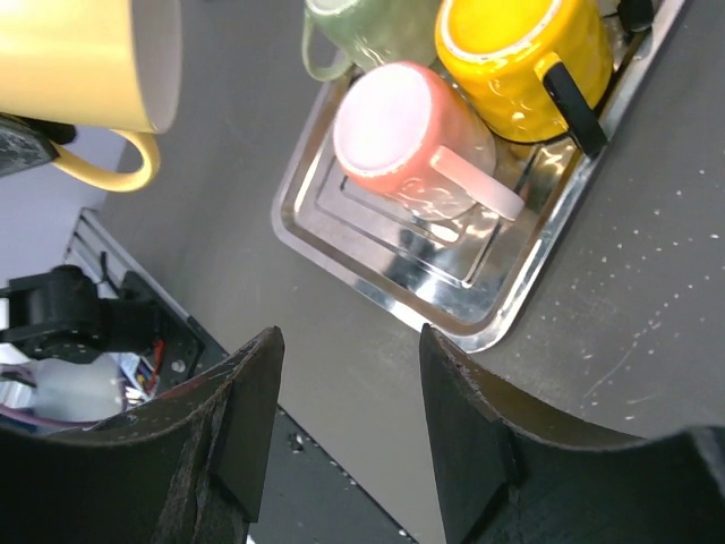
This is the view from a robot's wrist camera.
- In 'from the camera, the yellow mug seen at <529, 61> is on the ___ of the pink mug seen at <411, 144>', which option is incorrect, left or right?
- left
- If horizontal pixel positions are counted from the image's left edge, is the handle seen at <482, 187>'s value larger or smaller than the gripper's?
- larger
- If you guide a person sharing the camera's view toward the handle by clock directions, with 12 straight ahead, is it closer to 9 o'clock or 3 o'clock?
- 3 o'clock
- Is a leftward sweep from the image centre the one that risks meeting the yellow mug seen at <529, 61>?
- no
